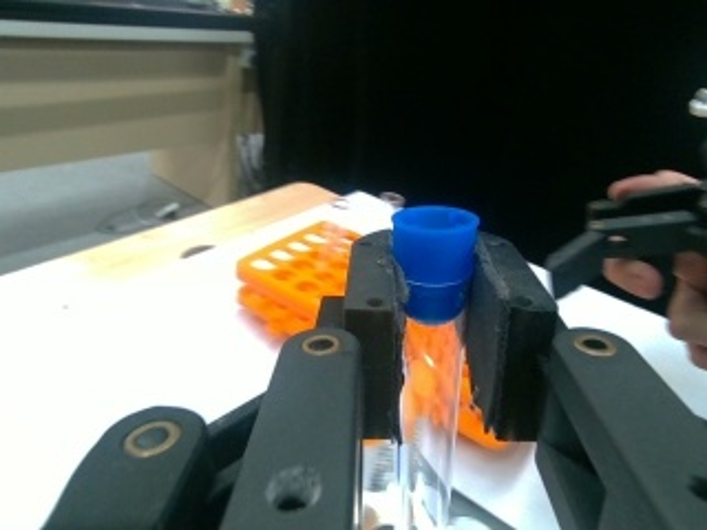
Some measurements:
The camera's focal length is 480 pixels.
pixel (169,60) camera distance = 157 cm
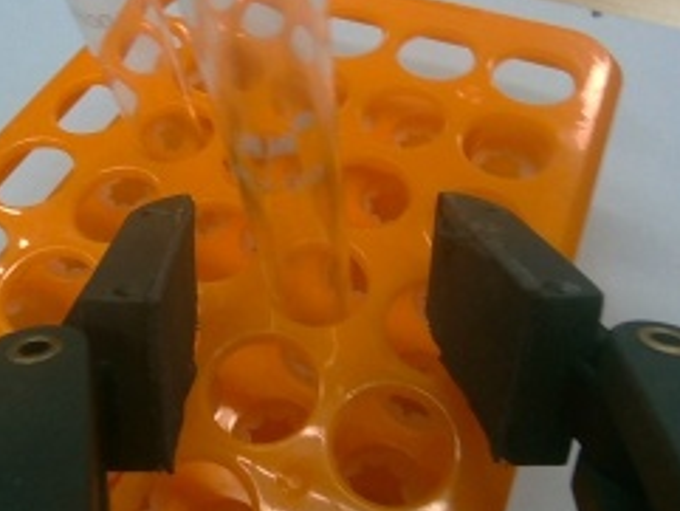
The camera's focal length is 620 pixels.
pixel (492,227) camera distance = 9 cm
